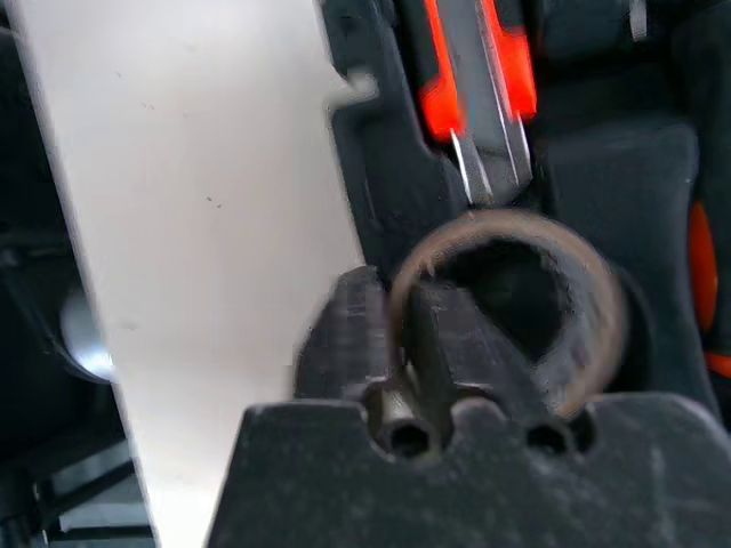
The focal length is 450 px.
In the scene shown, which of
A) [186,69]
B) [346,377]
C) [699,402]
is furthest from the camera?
[186,69]

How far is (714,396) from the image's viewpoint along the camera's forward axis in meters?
0.10

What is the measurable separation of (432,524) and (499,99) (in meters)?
0.09

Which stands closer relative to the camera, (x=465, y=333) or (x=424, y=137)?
(x=465, y=333)

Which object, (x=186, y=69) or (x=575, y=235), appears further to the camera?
(x=186, y=69)

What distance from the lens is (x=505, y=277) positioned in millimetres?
107

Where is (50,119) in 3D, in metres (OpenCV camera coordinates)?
(-0.099, -0.048, 0.143)

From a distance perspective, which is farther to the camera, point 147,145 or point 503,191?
point 147,145

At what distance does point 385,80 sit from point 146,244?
0.287 feet

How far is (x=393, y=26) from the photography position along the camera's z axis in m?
0.10

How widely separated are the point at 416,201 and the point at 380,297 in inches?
1.01

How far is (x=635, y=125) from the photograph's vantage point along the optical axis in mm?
105

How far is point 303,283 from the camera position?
13.1cm

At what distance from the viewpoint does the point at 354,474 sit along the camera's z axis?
0.05m

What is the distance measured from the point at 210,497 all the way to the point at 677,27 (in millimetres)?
180

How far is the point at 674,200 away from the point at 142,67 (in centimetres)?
14.9

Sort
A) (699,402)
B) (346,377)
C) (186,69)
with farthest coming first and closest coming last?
(186,69)
(699,402)
(346,377)

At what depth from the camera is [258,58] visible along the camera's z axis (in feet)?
0.43

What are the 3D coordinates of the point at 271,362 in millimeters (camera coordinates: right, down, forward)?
(-27, 27, 135)

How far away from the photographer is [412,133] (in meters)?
0.11

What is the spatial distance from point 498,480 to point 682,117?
9.9cm

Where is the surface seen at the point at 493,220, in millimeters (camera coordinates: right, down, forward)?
(30, -11, 102)

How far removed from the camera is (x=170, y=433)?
14.2 cm
